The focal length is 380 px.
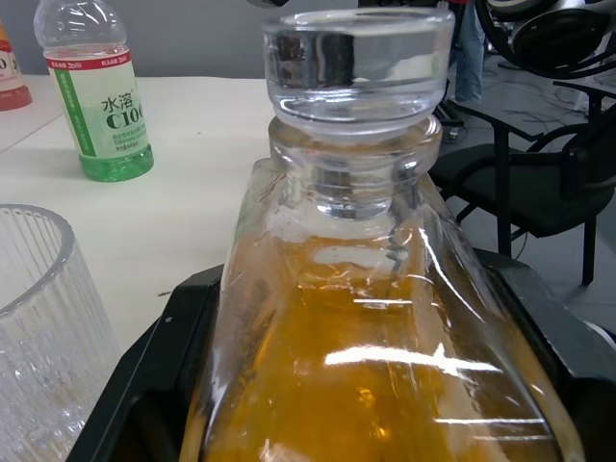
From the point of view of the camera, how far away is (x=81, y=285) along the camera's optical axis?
116mm

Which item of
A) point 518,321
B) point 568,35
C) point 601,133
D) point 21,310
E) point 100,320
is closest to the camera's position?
point 518,321

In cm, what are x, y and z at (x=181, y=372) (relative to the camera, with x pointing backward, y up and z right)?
(-6.0, -2.2, -2.0)

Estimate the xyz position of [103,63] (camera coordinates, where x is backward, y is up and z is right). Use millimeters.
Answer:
(-301, 135, -163)

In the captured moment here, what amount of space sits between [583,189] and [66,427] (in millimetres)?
1083

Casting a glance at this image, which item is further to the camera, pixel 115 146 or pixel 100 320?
pixel 115 146

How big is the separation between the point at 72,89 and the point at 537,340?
35.5 cm

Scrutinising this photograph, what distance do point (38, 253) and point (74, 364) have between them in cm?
4.3

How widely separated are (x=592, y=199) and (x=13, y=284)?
116.6 cm

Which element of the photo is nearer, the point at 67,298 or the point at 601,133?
the point at 67,298

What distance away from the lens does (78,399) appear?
124mm

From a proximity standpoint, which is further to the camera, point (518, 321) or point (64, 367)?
point (64, 367)

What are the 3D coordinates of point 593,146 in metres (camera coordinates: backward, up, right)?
(-0.822, 0.186, 0.627)

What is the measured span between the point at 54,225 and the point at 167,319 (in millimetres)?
82

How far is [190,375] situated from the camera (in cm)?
6.0

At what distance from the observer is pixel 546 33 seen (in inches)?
11.63

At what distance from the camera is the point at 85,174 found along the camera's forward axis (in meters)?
0.342

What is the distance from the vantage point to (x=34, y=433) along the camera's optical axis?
11.5cm

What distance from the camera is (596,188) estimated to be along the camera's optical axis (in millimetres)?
917

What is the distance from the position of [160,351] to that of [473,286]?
0.056 meters

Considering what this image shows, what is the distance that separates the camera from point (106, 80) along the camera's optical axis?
305mm

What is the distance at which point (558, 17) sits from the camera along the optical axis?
11.22 inches

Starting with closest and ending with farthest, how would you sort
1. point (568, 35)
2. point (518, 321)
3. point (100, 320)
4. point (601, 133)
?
point (518, 321), point (100, 320), point (568, 35), point (601, 133)
